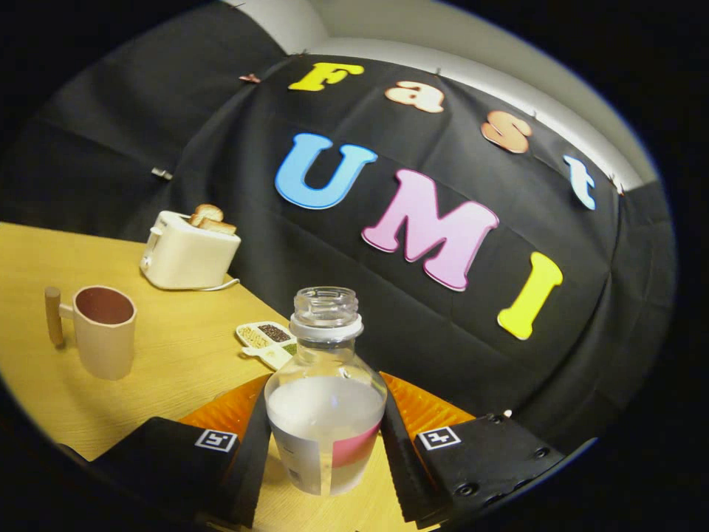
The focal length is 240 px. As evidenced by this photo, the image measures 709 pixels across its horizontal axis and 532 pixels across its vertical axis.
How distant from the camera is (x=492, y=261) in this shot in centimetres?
64.3

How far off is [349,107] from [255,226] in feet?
2.135

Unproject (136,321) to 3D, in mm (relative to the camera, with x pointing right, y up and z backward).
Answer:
(-350, -101, -262)

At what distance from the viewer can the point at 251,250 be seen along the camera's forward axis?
768mm

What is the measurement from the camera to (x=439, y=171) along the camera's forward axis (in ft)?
2.249

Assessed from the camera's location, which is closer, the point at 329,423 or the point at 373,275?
the point at 329,423

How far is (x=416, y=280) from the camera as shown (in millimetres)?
677

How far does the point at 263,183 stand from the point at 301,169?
0.502 ft

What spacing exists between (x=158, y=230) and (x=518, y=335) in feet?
3.316

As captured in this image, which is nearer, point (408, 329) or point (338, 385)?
point (338, 385)

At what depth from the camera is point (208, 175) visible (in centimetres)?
84.1

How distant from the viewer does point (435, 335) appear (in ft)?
2.146

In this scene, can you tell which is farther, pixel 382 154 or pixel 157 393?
pixel 382 154

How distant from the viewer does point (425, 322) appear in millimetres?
663

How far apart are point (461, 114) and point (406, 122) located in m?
0.247

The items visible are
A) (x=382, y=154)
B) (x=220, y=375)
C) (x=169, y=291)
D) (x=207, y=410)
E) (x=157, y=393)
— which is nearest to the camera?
(x=207, y=410)

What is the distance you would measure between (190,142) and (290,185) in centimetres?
67.8

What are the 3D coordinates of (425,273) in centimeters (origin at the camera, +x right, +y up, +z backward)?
(20.3, -2.2, -67.4)

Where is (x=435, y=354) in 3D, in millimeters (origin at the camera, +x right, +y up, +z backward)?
(247, -296, -649)

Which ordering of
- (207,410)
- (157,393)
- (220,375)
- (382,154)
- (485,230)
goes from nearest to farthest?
(207,410), (157,393), (220,375), (485,230), (382,154)

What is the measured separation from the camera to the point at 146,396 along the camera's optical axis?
0.154 metres

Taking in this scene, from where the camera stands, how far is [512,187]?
0.644 m

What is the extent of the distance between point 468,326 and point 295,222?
0.651 metres
